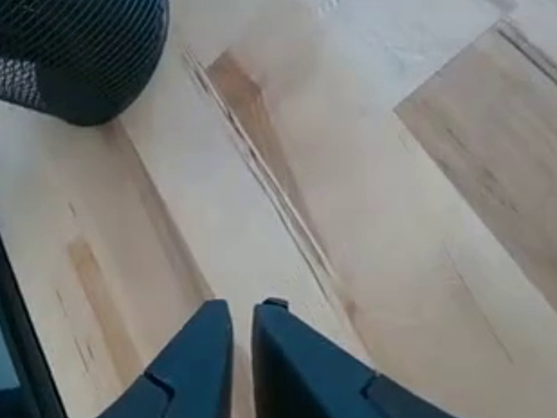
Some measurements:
Q1. From the camera, how far is the cup seen at [49, 24], in centimeters?
A1. As far as I can tell, the cup seen at [49, 24] is 19.9 centimetres from the camera.

Q2. How much extra depth does pixel [20, 251] have over pixel [447, 137], in centimeters?
A2. The range offset of pixel [20, 251] beyond pixel [447, 137] is 8.9 centimetres.

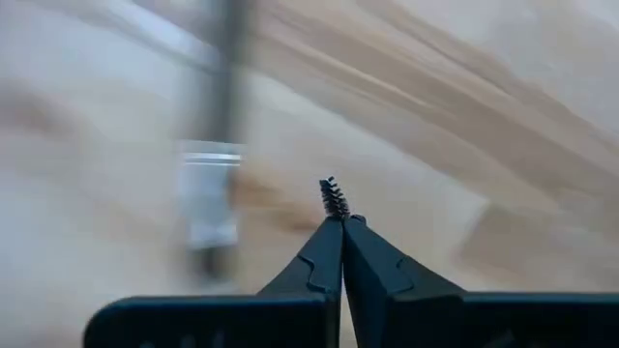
Q3. From the camera, how far is pixel [525, 275], in centimeters?
A3. As far as I can tell, pixel [525, 275] is 15.1 centimetres from the camera.

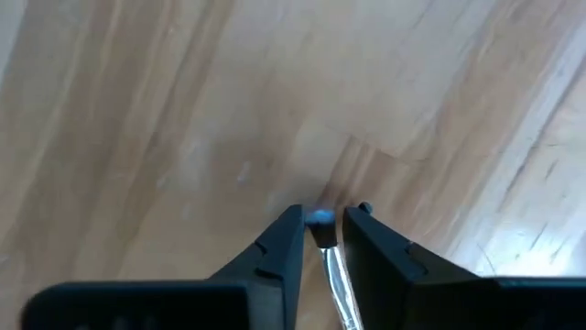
Q4. From the camera, how far is the thin silvery brush seen at [325, 240], in centimeters?
A4. As far as I can tell, the thin silvery brush seen at [325, 240] is 10.5 centimetres from the camera.

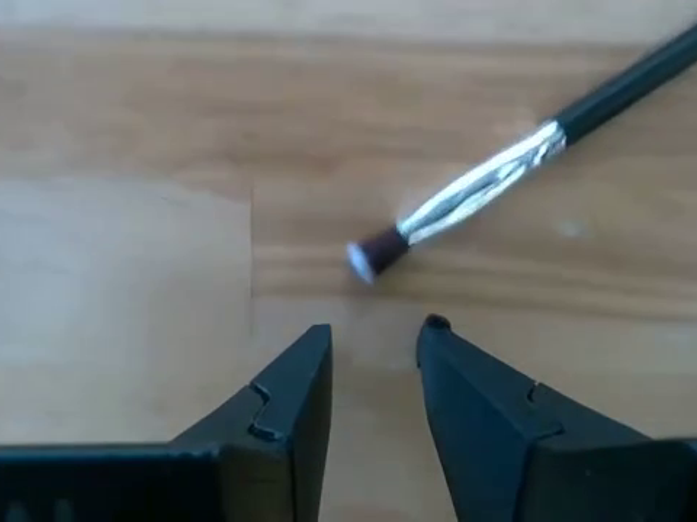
Q5. From the camera, how far is pixel [661, 115], in centimeters?
A5. As far as I can tell, pixel [661, 115] is 10.7 centimetres from the camera.

